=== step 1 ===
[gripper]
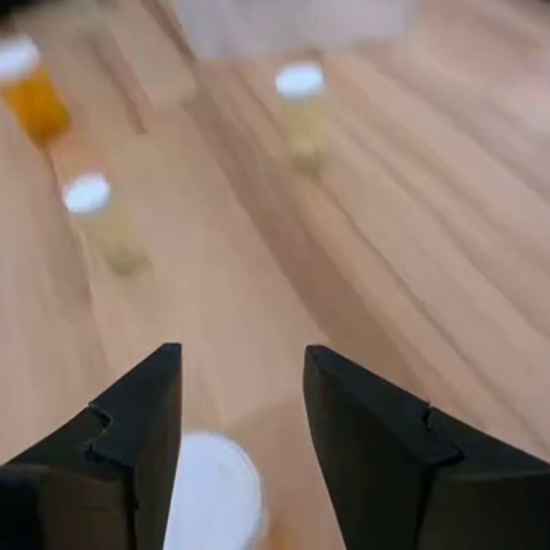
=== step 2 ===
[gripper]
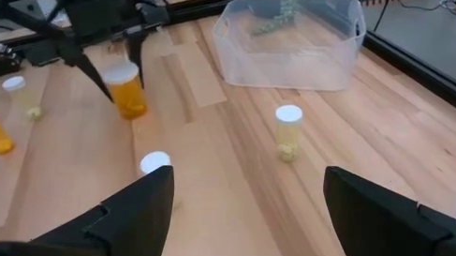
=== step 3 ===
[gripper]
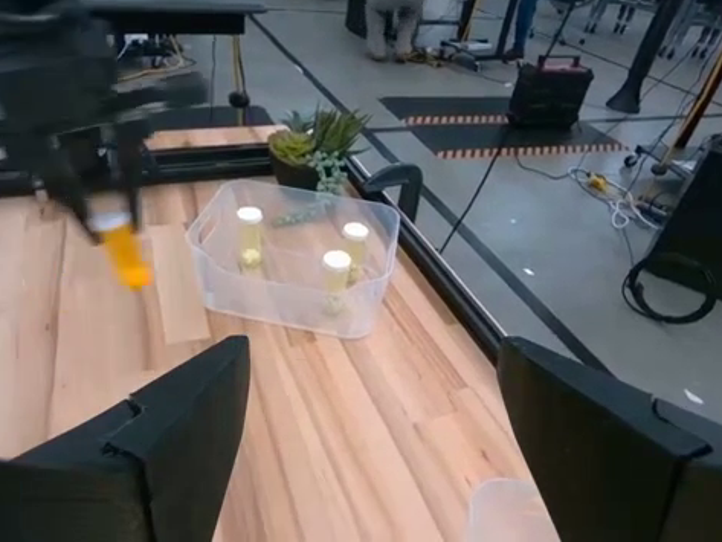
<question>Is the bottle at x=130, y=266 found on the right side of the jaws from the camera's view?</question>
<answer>No</answer>
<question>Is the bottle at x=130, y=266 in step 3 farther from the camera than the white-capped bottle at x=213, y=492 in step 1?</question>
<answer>Yes</answer>
